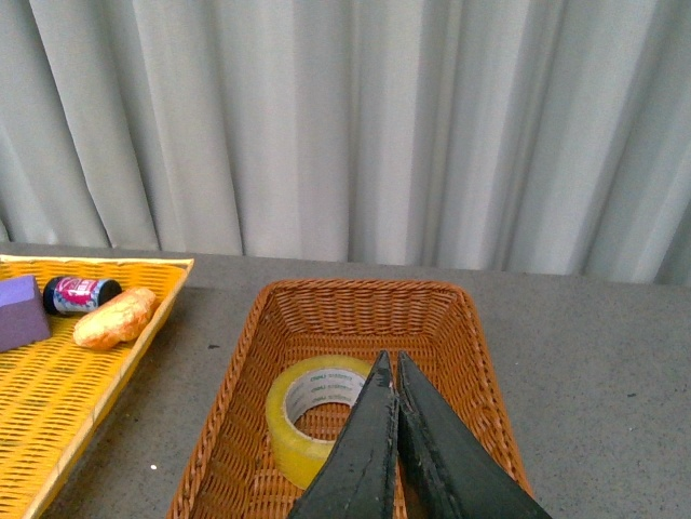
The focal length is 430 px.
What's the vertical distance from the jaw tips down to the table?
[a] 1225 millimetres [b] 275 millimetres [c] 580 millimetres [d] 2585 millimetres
[b]
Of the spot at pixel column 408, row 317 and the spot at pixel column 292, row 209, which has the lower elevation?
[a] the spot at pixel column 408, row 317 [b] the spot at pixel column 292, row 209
[a]
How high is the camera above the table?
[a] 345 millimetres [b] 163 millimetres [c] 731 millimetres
[a]
